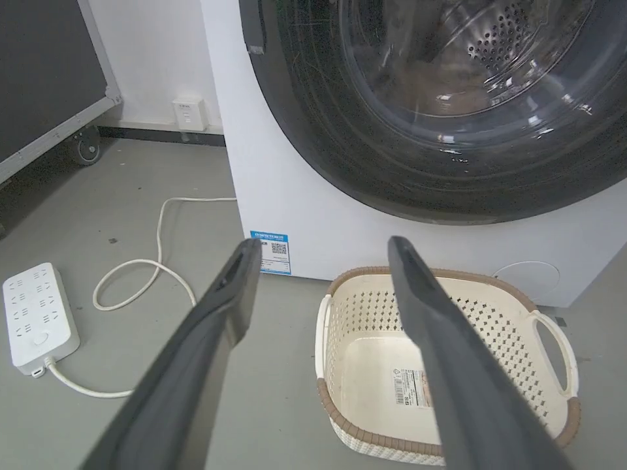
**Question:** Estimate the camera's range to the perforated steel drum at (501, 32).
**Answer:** approximately 13.2 inches

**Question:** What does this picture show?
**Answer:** A robot gripper is open above a grey floor, facing a white front-loading washing machine with a cream basket in front of it and a white power strip off to the left.

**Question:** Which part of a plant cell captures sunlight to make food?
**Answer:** The chloroplast

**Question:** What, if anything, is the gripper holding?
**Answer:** Nothing

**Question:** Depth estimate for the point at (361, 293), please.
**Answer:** approximately 20.1 inches

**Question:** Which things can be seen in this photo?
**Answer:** Washing machine, basket, power strip, cable, wall socket, dark panel with a caster wheel, gripper fingers

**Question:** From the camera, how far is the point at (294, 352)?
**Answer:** approximately 22.1 inches

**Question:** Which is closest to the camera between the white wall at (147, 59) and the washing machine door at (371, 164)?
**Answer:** the washing machine door

